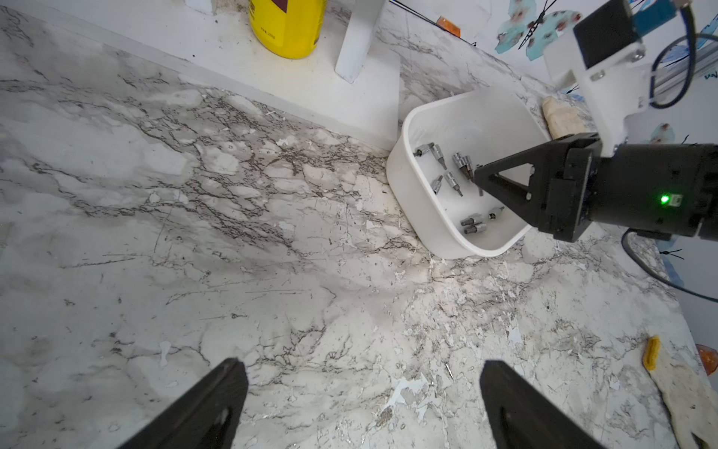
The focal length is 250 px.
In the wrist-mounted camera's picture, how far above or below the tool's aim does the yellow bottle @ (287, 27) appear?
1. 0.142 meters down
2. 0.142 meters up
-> 2.
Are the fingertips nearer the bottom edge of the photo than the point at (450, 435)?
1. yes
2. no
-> 2.
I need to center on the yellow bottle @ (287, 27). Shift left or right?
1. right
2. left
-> 2.
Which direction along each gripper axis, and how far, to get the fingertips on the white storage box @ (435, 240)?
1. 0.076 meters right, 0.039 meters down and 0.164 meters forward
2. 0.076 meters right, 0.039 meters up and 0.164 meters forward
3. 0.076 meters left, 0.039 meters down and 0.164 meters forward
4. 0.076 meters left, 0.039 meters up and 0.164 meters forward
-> 1.
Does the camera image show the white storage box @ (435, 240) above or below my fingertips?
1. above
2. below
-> 1.
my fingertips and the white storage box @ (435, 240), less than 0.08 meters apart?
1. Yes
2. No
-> 2.
